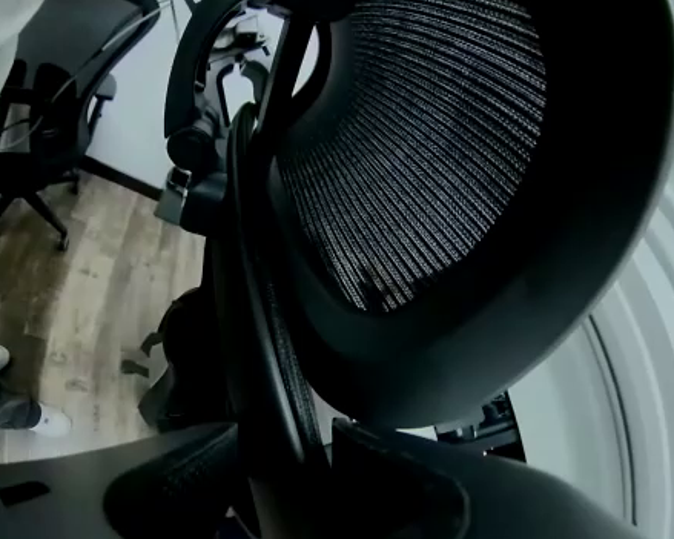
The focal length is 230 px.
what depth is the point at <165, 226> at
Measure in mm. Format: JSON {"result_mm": 1162}
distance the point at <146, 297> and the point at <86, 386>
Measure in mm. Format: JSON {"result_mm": 494}
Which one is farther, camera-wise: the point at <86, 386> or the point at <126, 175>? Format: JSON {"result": "point at <126, 175>"}
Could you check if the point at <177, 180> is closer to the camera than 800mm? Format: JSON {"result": false}
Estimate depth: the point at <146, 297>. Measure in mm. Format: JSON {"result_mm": 867}
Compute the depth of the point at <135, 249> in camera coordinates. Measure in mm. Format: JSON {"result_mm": 930}
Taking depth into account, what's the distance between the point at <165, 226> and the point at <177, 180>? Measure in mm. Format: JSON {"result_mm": 289}
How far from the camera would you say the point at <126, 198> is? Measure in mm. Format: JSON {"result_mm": 1003}
